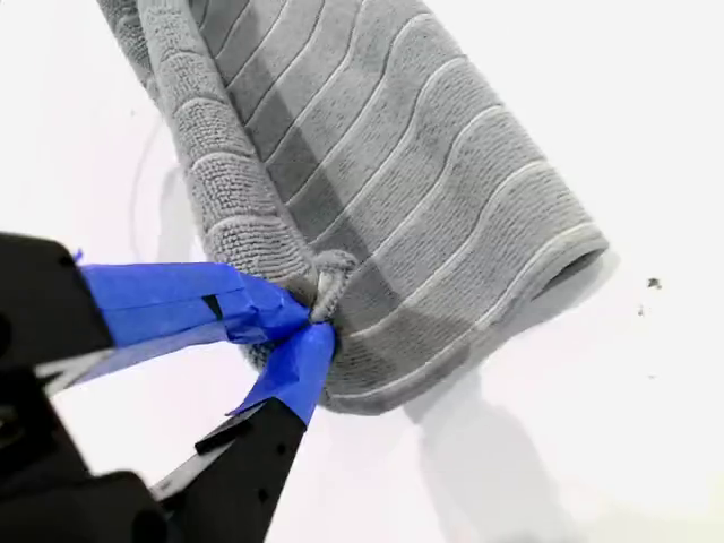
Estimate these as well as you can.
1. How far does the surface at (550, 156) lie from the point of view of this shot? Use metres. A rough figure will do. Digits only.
0.18
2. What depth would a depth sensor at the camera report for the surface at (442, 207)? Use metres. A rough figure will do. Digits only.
0.18
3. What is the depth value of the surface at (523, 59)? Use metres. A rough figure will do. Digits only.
0.19
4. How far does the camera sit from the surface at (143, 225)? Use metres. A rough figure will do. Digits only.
0.37
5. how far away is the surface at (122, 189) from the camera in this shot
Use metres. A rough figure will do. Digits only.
0.39
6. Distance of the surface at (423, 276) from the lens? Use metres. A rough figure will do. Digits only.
0.18
